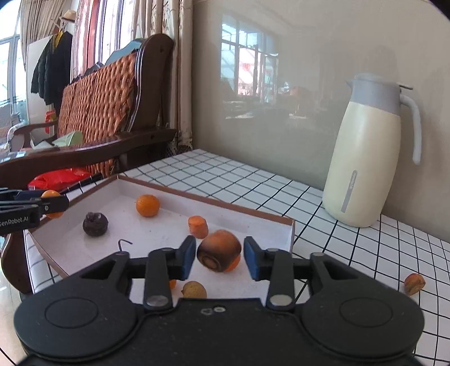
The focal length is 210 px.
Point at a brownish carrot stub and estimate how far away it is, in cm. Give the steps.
Position in the image: (197, 224)
Edges: (189, 229), (207, 225)
Apparent size = √((207 − 189)² + (229 − 225)²) = 18 px
True size ≈ 2.6 cm
Distance = focal length × true size / apparent size = 210 × 2.6 / 18 = 30.3 cm
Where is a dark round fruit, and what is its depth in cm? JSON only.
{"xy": [96, 221], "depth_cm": 27.6}
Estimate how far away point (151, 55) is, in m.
0.533
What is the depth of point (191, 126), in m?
0.718
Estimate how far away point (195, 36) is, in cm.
56.7
